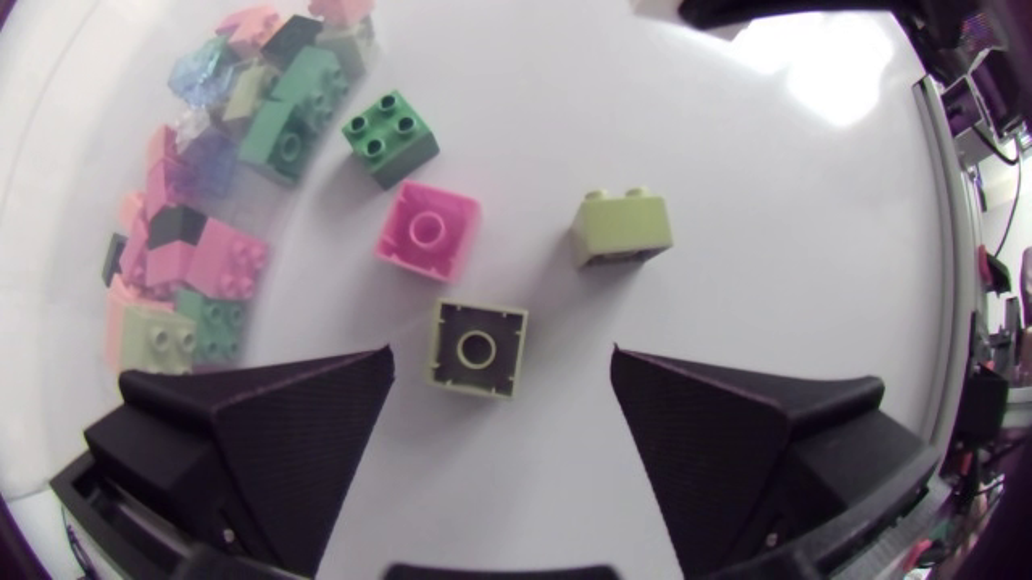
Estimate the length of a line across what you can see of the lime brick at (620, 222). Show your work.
Real size ≈ 2.1 cm
Opposite edges: (618, 196), (623, 257)
Size in the image = √((623 − 618)² + (257 − 196)²) = 61 px
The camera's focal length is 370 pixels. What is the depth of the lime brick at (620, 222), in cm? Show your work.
Distance = focal length × real size ÷ size in the image = 370 × 2.1 ÷ 61 = 12.7 cm
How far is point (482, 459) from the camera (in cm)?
13.5
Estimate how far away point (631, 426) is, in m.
0.089
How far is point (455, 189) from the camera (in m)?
0.156
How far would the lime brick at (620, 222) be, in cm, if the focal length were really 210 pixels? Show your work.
Distance = focal length × real size ÷ size in the image = 210 × 2.1 ÷ 61 = 7.2 cm
